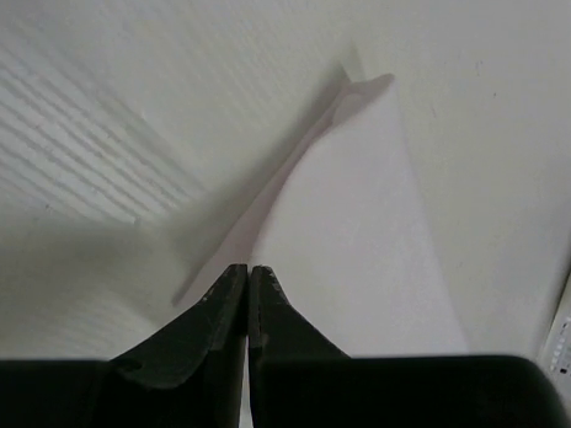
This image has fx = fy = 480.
is the surface at (x=441, y=188) behind the surface at (x=164, y=247) depth-wise
(yes/no)
Answer:
Yes
The surface at (x=380, y=304) is how far from the camera (cm)? A rough figure will do.
Answer:
27
Could you check which is nearer to the camera, the surface at (x=83, y=310) or the surface at (x=272, y=46)?
Answer:
surface at (x=83, y=310)
How far into the scene is the surface at (x=522, y=236), counting from the camera (cm)? A rough figure will do.
Answer:
49
If I'm looking through this camera, how far away is the surface at (x=163, y=308) (cm)? A rough figure will do.
Answer:
17
Give me the direct distance from the surface at (x=272, y=46) to the surface at (x=163, y=308). Report lengths in cm. A rough figure will do.
Answer:
10
